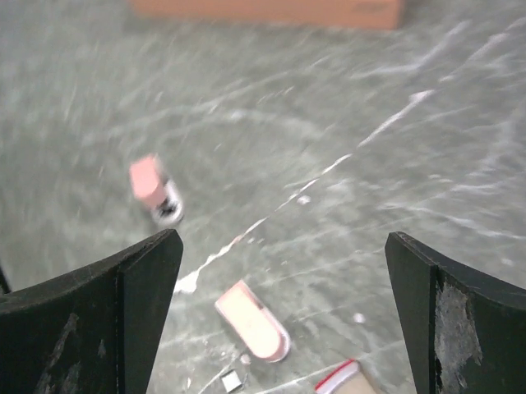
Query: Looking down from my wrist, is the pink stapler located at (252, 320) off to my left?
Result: yes
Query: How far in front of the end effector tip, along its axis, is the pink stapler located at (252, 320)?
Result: Close to 1.3 cm.
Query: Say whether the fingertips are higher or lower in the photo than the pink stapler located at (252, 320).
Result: The fingertips are higher in the photo.
